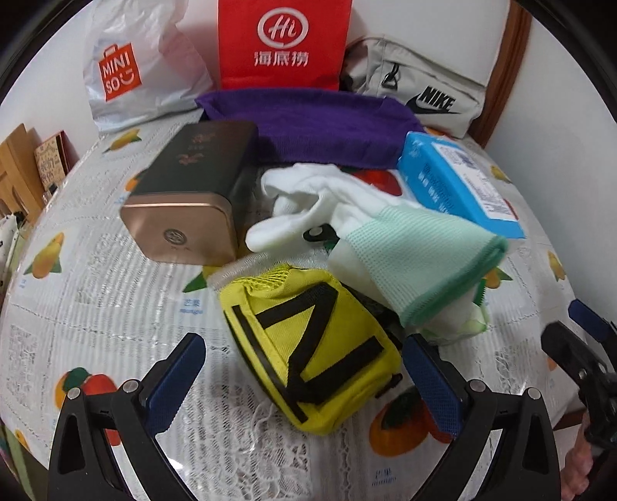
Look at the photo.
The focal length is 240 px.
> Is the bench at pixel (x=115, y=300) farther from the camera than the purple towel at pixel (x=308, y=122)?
no
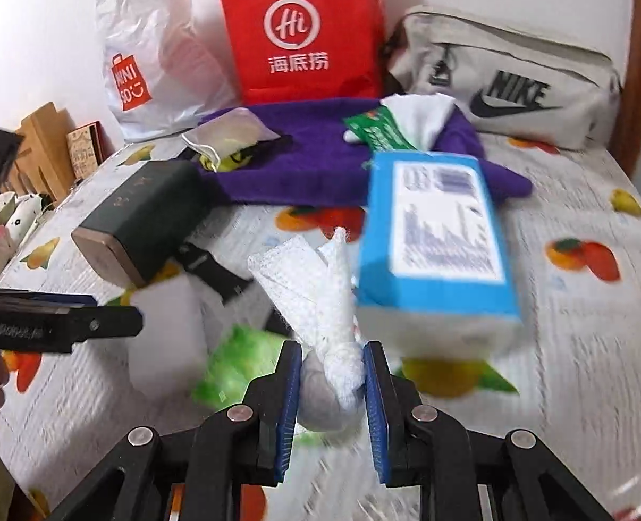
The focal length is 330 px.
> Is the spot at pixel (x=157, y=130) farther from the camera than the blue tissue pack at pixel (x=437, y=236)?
yes
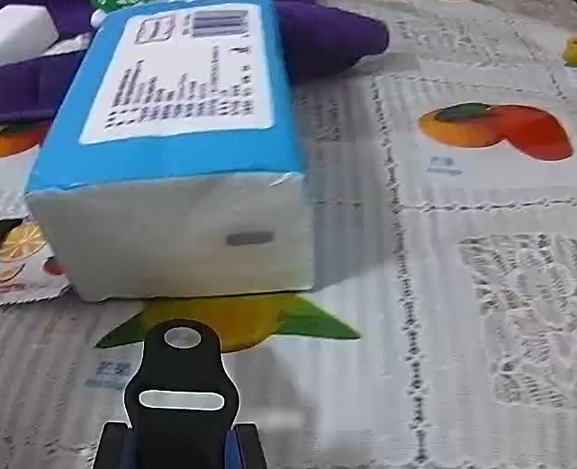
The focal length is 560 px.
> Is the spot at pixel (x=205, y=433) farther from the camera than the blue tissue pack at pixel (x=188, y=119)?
no
